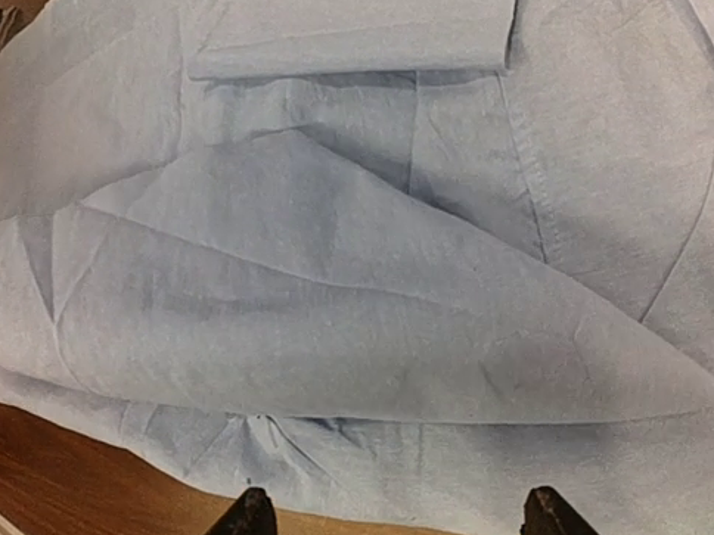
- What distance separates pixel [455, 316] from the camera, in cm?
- About 15.4 cm
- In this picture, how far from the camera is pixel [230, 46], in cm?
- About 23.8 cm
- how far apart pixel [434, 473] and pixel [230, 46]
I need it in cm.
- About 22.3 cm
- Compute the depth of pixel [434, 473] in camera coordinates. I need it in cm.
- About 17.3 cm
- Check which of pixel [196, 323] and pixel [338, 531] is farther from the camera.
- Pixel [338, 531]
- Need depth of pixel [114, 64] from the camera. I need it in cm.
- About 31.6 cm
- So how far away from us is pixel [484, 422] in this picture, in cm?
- About 15.7 cm
